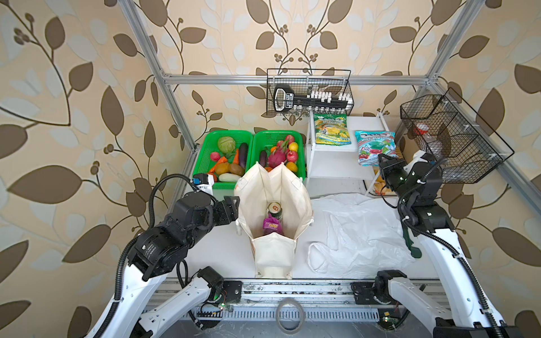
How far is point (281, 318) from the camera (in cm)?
70.8
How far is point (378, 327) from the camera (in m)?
0.68
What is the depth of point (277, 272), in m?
0.79
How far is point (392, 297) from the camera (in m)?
0.62
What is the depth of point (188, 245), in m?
0.42
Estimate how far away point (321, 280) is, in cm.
77.8
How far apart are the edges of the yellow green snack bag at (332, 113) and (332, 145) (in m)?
0.17
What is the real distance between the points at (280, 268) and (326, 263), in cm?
18.1
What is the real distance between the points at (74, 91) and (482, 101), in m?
1.24
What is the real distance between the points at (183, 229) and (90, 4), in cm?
78.9
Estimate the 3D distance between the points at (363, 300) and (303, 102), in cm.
76.1
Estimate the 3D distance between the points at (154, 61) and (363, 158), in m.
0.92
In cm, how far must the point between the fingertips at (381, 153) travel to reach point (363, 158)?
6.2
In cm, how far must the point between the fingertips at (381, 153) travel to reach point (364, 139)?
8.1
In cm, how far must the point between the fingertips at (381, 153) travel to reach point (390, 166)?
10.8
